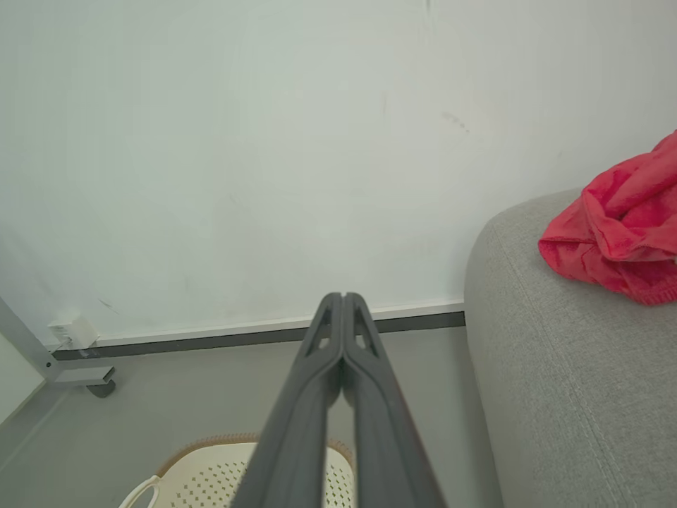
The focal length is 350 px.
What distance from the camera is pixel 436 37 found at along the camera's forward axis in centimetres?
51.0

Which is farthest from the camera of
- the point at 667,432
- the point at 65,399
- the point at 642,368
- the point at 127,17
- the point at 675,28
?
the point at 65,399

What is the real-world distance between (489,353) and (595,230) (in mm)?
175

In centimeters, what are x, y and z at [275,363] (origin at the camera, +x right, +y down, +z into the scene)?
(-15.2, 26.1, 80.1)

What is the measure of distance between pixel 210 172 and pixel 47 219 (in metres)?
0.44

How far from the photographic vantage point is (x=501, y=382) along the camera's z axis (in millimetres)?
317

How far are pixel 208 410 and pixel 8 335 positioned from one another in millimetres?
499

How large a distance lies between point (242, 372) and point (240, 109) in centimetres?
56.5

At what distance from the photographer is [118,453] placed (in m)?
0.68

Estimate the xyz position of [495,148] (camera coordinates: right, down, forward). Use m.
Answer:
(0.255, -0.172, 0.566)

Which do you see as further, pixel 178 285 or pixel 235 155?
pixel 178 285

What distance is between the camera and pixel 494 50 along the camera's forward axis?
50.4 cm

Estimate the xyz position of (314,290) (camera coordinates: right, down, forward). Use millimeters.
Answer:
(-54, 82, 765)

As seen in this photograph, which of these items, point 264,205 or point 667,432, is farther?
point 264,205

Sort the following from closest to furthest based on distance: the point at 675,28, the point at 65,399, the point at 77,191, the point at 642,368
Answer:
the point at 642,368, the point at 675,28, the point at 77,191, the point at 65,399

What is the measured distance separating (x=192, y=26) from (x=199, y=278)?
0.49 m

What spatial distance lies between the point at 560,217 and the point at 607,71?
324 mm

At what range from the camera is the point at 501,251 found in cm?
40.2

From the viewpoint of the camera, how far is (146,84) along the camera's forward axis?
0.61m

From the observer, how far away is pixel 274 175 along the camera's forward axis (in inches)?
25.58

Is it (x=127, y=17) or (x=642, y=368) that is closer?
(x=642, y=368)

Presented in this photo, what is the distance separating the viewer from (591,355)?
237mm

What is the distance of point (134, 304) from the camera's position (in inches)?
34.43
